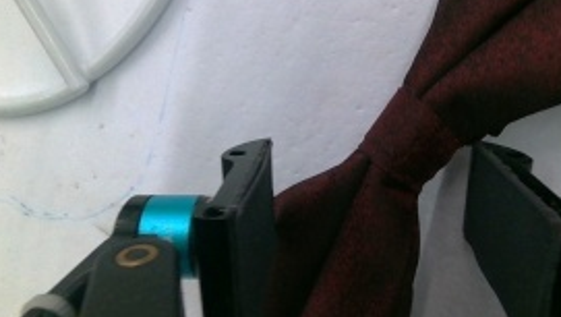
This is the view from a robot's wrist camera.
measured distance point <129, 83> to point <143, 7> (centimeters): 2.2
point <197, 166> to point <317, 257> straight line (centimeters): 5.4
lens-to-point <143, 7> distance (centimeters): 13.3
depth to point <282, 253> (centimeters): 9.4
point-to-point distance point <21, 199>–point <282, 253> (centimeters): 10.0
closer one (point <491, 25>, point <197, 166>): point <491, 25>
